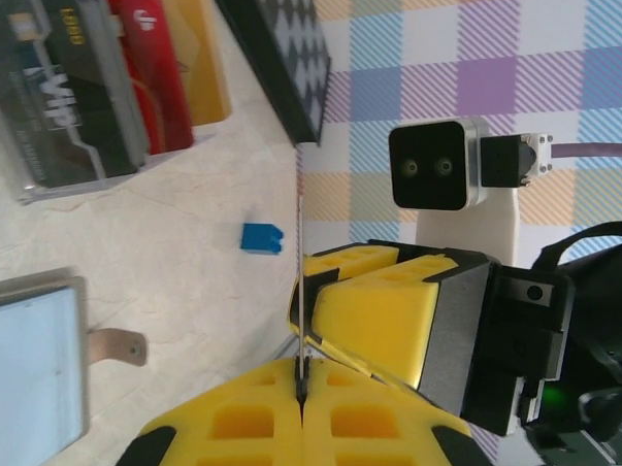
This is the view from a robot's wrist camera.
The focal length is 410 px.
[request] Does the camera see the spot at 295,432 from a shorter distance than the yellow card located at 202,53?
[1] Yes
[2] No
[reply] 1
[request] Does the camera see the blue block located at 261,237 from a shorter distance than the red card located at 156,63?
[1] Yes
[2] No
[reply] 2
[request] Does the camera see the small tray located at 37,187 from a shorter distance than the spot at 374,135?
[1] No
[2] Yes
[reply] 2
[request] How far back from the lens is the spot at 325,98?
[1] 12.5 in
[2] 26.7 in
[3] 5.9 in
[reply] 2
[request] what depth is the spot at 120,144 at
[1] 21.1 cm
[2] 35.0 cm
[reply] 1
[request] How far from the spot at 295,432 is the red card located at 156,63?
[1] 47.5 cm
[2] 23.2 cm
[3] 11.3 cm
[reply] 2
